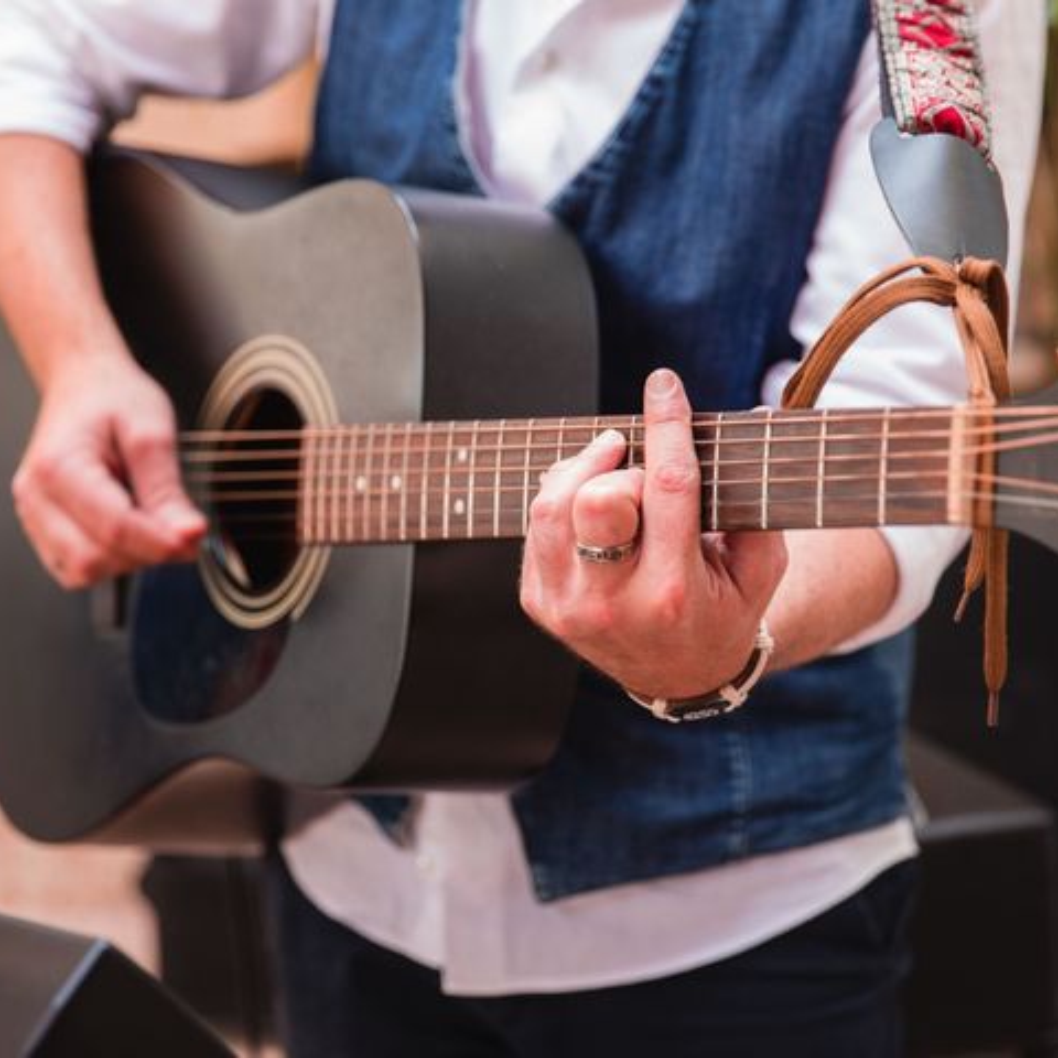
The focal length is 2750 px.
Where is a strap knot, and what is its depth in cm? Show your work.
Position in the image: (981, 391)
Opposite edges: (907, 263), (995, 721)
Size in pixels = √((995 - 907)² + (721 - 263)²) = 466 px
Actual size ≈ 16.1 cm
Distance from the camera = focal length · actual size / size in pixels = 2750 · 16.1 / 466 = 95.0 cm
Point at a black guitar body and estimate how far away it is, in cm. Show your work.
Position in the image: (353, 611)
Opposite edges: (142, 836), (419, 195)
Size in pixels = √((419 - 142)² + (836 - 195)²) = 698 px
Actual size ≈ 32.1 cm
Distance from the camera = focal length · actual size / size in pixels = 2750 · 32.1 / 698 = 126.5 cm
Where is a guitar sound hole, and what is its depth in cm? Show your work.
Position in the image: (261, 481)
Opposite edges: (252, 627), (267, 336)
Size in pixels = √((267 - 252)² + (627 - 336)²) = 291 px
Actual size ≈ 13.7 cm
Distance from the camera = focal length · actual size / size in pixels = 2750 · 13.7 / 291 = 129.5 cm
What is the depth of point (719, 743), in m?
1.21
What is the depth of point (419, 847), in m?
1.27
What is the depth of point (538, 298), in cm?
118.2
